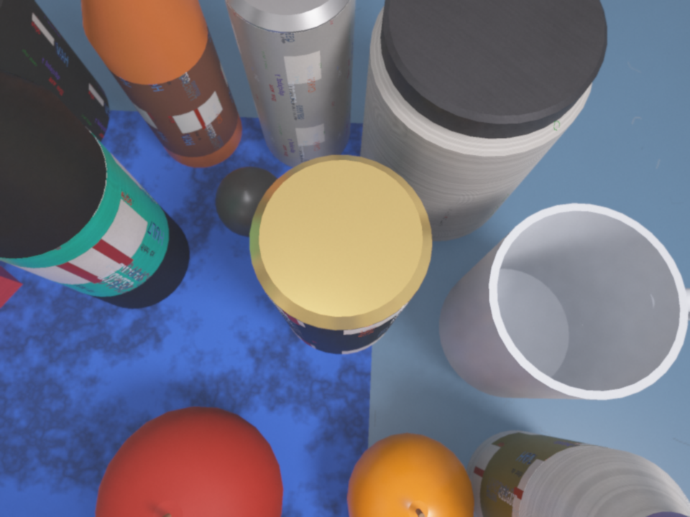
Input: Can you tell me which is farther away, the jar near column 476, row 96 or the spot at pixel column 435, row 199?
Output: That would be the spot at pixel column 435, row 199.
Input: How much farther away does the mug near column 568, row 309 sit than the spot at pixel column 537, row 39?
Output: 11 centimetres.
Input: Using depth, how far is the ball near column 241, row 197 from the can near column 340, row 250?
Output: About 11 centimetres apart.
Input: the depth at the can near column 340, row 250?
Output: It's roughly 19 centimetres from the lens.
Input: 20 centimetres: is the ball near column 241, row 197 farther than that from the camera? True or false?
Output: True
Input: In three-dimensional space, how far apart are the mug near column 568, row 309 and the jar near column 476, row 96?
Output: Around 16 centimetres, point to point.
